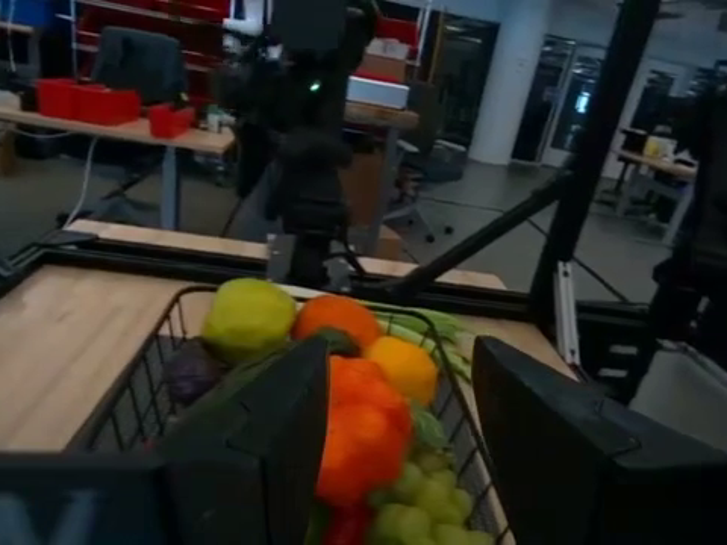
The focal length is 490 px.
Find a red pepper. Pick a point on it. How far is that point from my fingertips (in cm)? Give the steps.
Where the fingertips would meet: at (410, 363), depth ≈ 11.0 cm
Red pepper: at (350, 523), depth ≈ 24.5 cm
Forward = object depth - fingertip depth = 24.5 - 11.0 = 13.5 cm
Right of the fingertips ≈ -1.7 cm
Down from the fingertips ≈ 10.4 cm
Distance = √(forward² + right² + down²) = √(13.5² + (-1.7)² + 10.4²) = 17.1 cm
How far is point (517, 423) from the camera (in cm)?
8.4
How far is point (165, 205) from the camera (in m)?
2.377
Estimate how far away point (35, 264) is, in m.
0.651
